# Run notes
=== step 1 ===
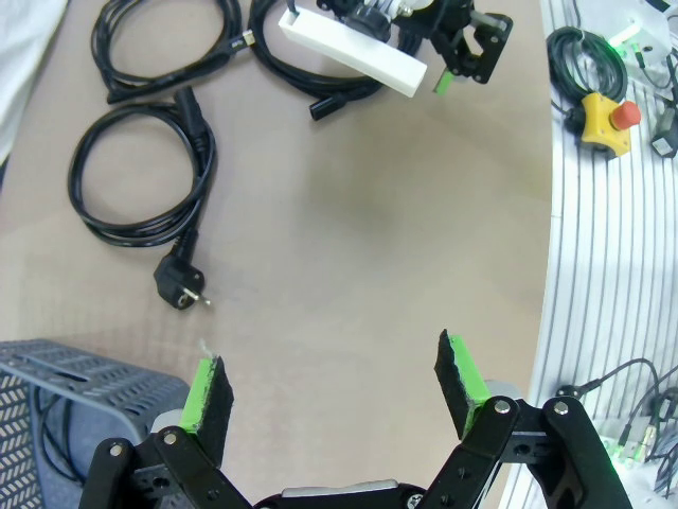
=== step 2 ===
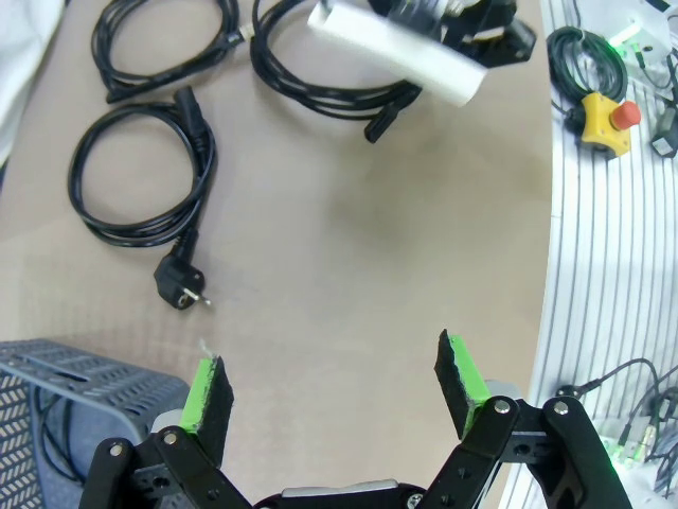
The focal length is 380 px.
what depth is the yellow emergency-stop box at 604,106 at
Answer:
43.6 centimetres.
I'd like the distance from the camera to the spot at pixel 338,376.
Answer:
31.9 centimetres.
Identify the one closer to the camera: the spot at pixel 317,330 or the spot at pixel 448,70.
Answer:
The spot at pixel 448,70.
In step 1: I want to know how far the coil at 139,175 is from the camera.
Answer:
32.3 centimetres.
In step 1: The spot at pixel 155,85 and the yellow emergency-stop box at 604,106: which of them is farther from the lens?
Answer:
The yellow emergency-stop box at 604,106.
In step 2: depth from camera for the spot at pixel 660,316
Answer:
48.2 centimetres.
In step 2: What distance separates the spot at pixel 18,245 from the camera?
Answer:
31.5 centimetres.
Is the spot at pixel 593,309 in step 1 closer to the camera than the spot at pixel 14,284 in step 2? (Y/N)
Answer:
N.
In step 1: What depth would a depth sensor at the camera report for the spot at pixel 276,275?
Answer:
32.2 centimetres.
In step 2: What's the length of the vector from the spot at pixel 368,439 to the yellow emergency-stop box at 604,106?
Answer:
53.9 centimetres.
